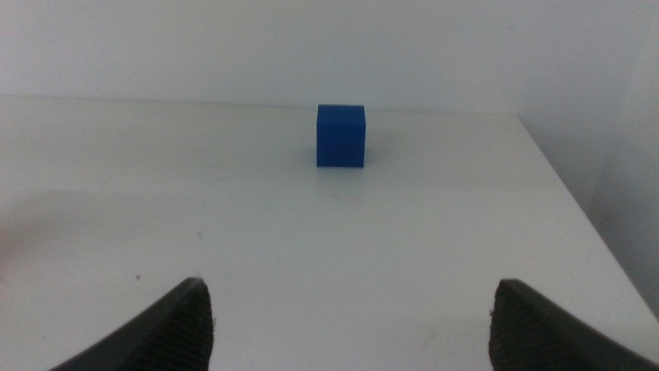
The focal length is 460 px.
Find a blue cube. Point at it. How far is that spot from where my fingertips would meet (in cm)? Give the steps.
Where the fingertips would meet: at (351, 313), depth ~ 11.9 cm
Blue cube: at (342, 119), depth ~ 47.7 cm
Ahead = object depth - fingertip depth = 47.7 - 11.9 = 35.8 cm
Right of the fingertips ~ 1.3 cm
Down from the fingertips ~ -10.3 cm
Straight-line distance = sqrt(ahead**2 + right**2 + down**2) = sqrt(35.8**2 + 1.3**2 + (-10.3)**2) = 37.3 cm
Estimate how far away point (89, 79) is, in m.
0.651
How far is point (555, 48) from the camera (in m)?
0.588
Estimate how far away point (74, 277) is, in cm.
34.7
